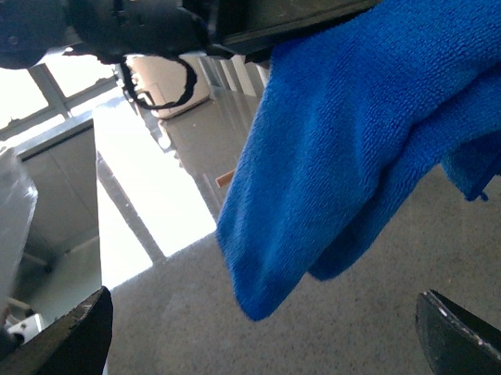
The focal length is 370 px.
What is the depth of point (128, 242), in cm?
77.9
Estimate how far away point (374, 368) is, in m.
0.37
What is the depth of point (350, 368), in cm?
37.8
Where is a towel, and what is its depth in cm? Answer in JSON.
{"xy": [379, 96], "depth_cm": 15.8}
